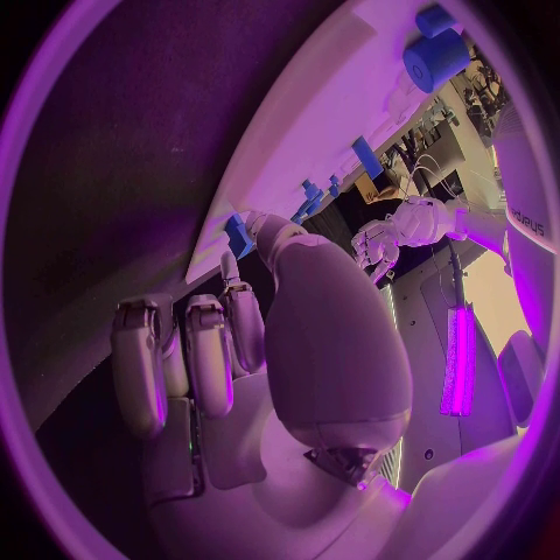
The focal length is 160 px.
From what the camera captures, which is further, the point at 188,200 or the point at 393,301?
the point at 393,301

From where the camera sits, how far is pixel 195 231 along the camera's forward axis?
0.371 ft

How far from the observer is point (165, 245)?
0.311 feet

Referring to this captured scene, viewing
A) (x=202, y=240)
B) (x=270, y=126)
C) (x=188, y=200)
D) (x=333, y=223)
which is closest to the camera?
(x=270, y=126)

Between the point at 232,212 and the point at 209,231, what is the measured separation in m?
0.021

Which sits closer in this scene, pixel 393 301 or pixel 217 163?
pixel 217 163

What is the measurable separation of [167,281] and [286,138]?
151 millimetres

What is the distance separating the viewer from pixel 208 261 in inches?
6.48

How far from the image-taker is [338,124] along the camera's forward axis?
0.076 metres

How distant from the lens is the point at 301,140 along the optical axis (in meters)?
0.071

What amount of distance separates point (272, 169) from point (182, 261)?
110 millimetres

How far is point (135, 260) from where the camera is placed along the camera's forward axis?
7.8cm

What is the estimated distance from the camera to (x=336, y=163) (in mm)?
158

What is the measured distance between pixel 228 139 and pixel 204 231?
0.187ft

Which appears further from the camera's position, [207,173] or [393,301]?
[393,301]

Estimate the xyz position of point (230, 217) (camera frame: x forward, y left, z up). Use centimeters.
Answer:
(11.6, 3.5, 3.9)

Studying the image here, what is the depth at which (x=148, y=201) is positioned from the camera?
5.8cm

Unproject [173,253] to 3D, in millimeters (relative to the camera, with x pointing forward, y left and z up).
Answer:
(111, 83, 17)

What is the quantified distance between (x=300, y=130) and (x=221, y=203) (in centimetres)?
5.8

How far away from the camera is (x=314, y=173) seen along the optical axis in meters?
0.135

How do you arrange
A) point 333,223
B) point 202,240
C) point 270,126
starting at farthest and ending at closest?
point 333,223, point 202,240, point 270,126

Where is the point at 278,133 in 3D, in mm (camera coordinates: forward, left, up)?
(60, -1, 53)
